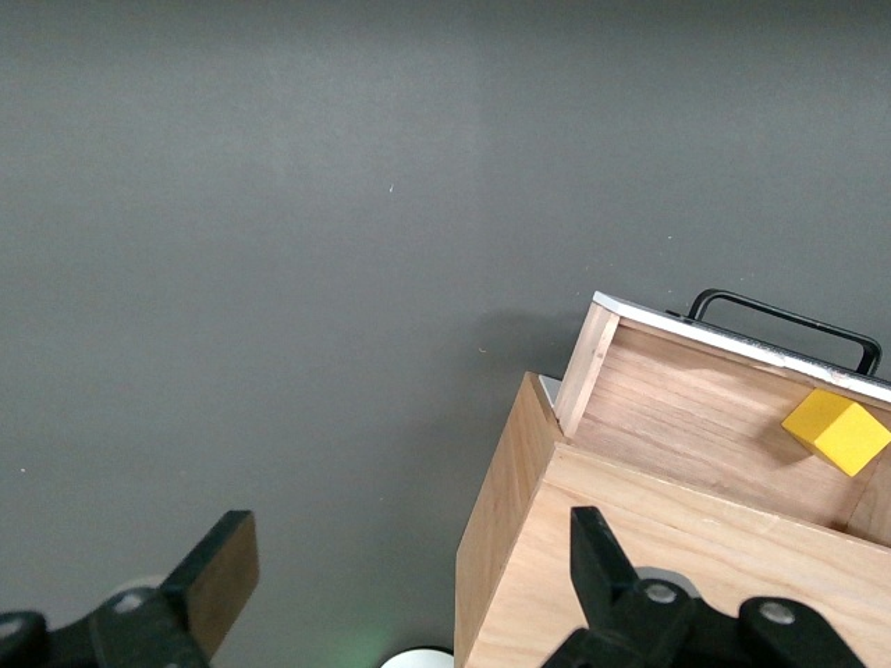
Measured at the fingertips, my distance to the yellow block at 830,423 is 42.5 cm.
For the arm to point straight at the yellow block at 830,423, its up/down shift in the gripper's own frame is 3.1 cm down.
